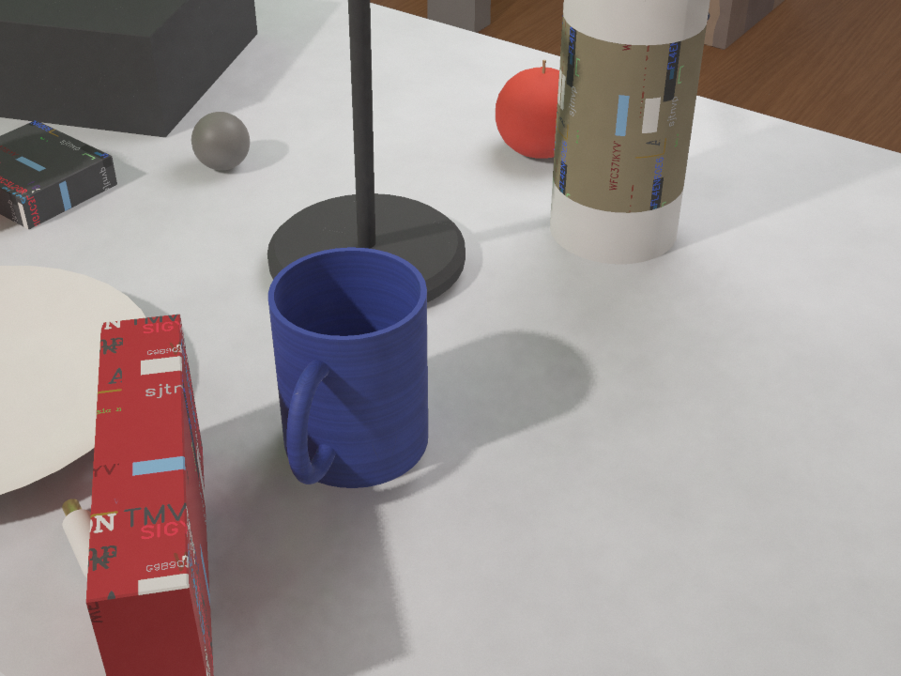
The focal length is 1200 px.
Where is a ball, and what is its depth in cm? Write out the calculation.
Location: (221, 141)
Opposite edges: (199, 120), (241, 162)
Apparent size = √((241 - 199)² + (162 - 120)²) = 59 px
Actual size ≈ 4.2 cm
Depth = focal length × actual size / apparent size = 1200 × 4.2 / 59 = 85.4 cm
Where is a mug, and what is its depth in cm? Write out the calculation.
Location: (352, 372)
Opposite edges: (346, 248), (350, 487)
Apparent size = √((350 - 346)² + (487 - 248)²) = 239 px
Actual size ≈ 12.6 cm
Depth = focal length × actual size / apparent size = 1200 × 12.6 / 239 = 63.3 cm
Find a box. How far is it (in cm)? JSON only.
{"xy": [148, 507], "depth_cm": 49.5}
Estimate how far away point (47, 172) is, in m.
0.84
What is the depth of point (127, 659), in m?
0.48
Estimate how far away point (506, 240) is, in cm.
82.1
